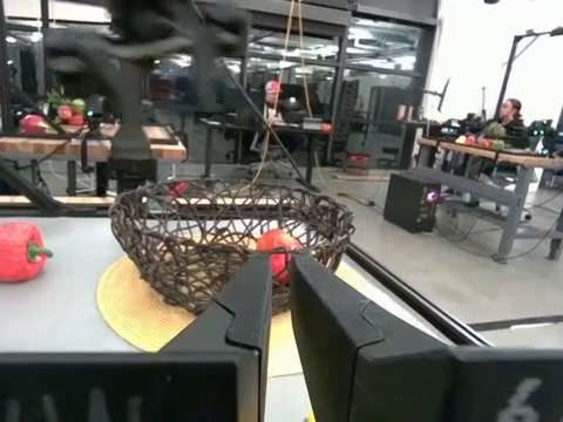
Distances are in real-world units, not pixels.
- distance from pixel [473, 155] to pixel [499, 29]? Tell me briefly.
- approx 8.5 feet
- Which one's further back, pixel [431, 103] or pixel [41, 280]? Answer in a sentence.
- Pixel [431, 103] is farther.
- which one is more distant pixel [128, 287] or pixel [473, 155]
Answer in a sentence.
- Pixel [473, 155] lies farther out.
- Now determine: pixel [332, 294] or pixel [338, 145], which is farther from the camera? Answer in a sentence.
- Pixel [338, 145] is deeper.
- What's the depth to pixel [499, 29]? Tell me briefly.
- Close to 15.9 feet.
